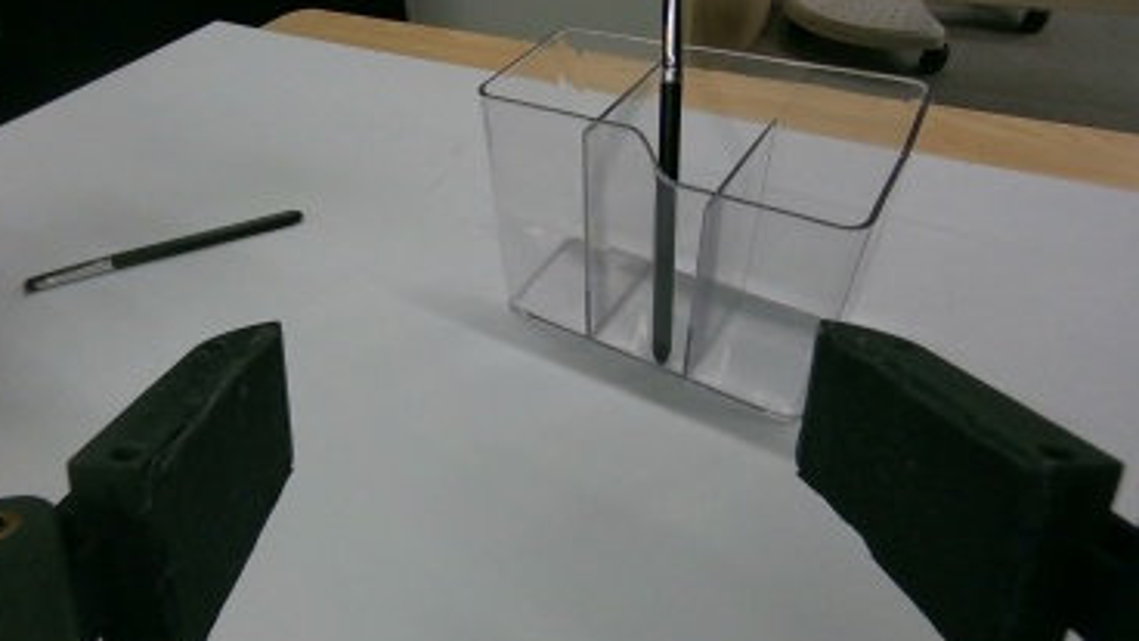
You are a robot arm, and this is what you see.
The organiser is at a depth of 0.228 m.
The organiser is roughly 0.124 m across.
